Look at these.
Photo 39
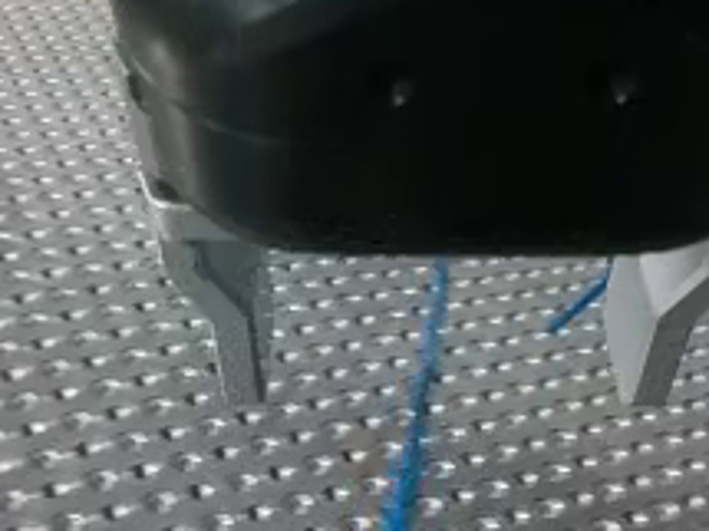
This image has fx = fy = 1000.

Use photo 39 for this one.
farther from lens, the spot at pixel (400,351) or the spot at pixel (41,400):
The spot at pixel (400,351).
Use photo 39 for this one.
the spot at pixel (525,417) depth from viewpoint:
38.9 centimetres.
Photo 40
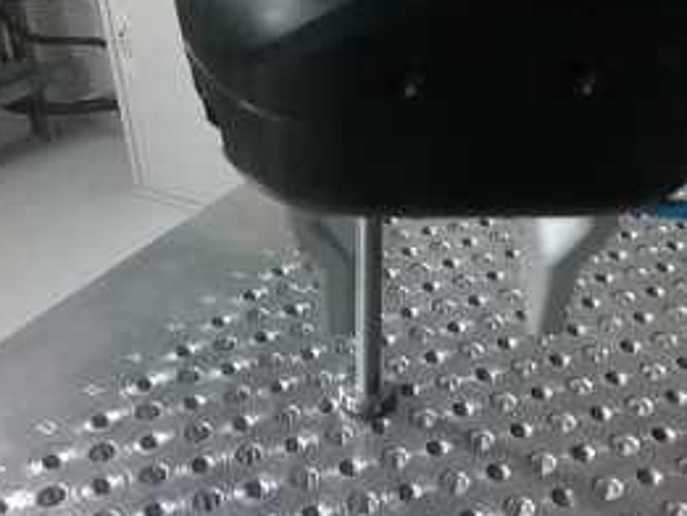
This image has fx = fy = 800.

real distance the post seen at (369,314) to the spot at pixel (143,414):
8.5 centimetres.
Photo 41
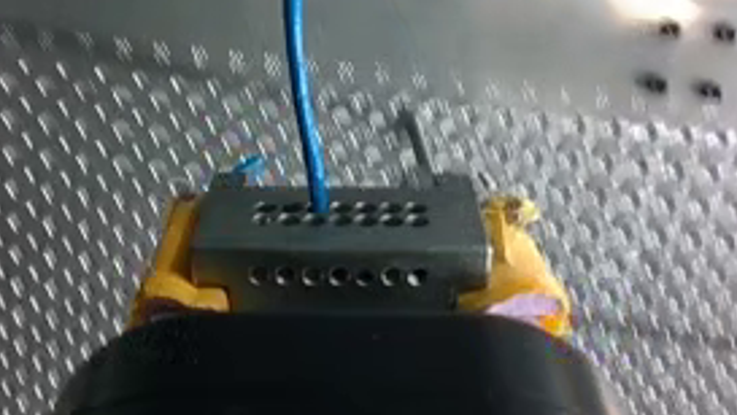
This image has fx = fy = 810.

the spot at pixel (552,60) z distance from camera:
43.8 centimetres.
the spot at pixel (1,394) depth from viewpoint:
50.6 centimetres.
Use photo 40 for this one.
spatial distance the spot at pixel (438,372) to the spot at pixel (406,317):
3.4 centimetres.
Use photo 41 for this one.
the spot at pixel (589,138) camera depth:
45.7 centimetres.
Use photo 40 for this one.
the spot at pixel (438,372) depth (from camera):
28.1 centimetres.
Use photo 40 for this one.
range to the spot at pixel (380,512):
23.0 centimetres.
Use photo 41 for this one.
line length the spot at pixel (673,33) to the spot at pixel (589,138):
7.0 centimetres.
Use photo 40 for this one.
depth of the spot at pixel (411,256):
34.7 centimetres.
